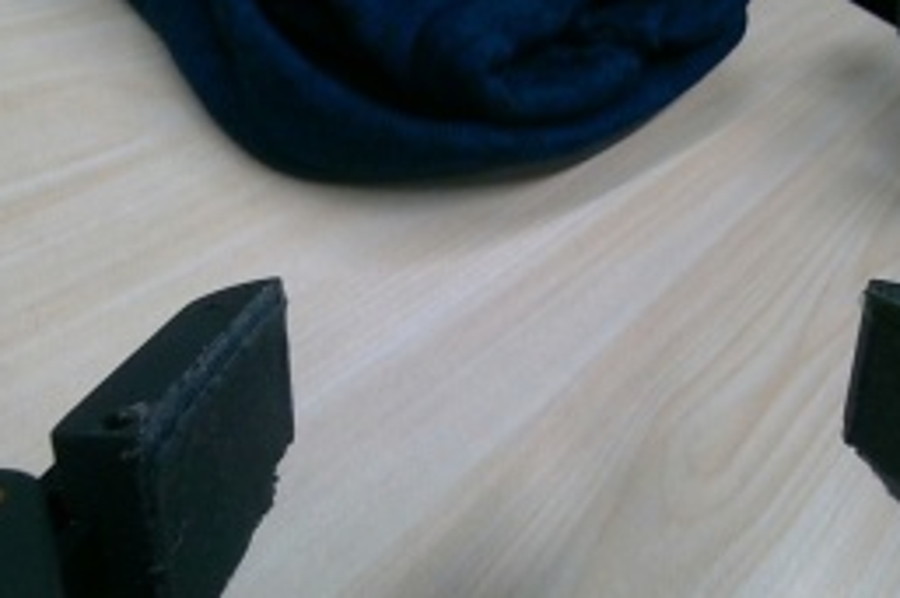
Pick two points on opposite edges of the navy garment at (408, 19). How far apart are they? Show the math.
Actual size ≈ 19.2 cm
Endpoints: (145, 19), (744, 19)
Size in pixels = 744 - 145 = 599 px
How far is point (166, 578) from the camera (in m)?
0.065
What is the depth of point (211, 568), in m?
0.073
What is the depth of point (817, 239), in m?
0.243
